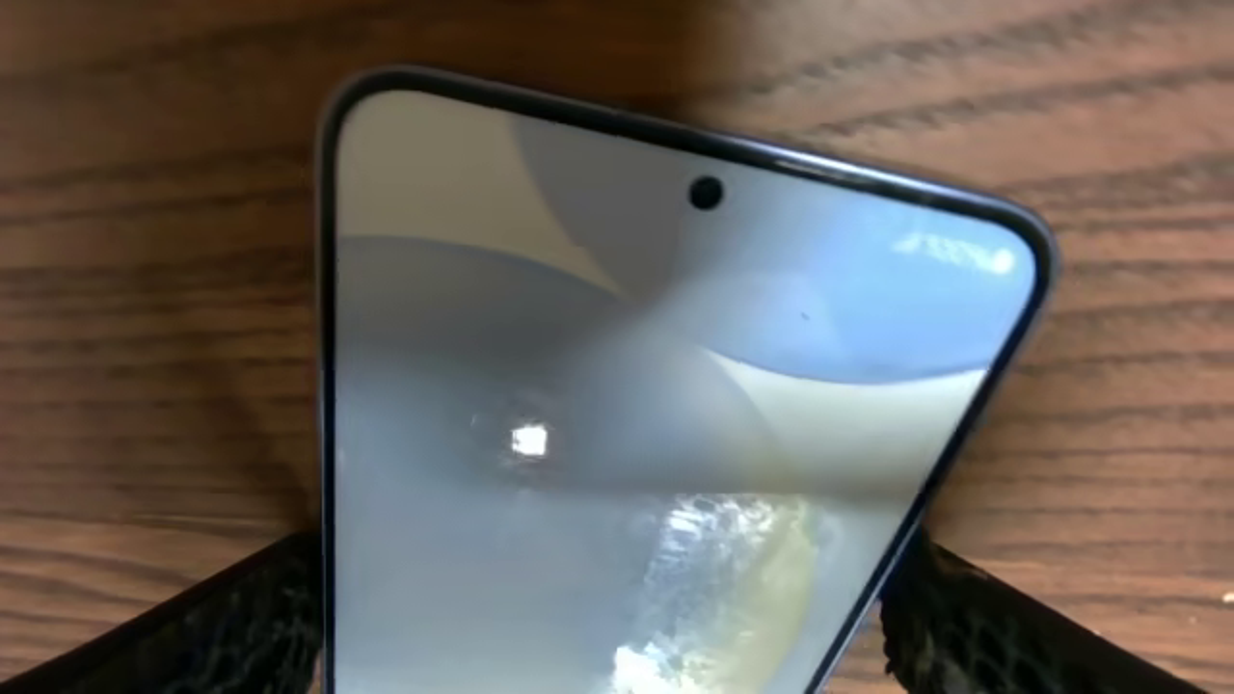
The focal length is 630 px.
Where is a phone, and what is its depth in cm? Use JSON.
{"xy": [675, 326], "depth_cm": 7.5}
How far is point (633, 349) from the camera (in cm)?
7.6
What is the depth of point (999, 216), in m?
0.069
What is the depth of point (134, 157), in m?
0.069
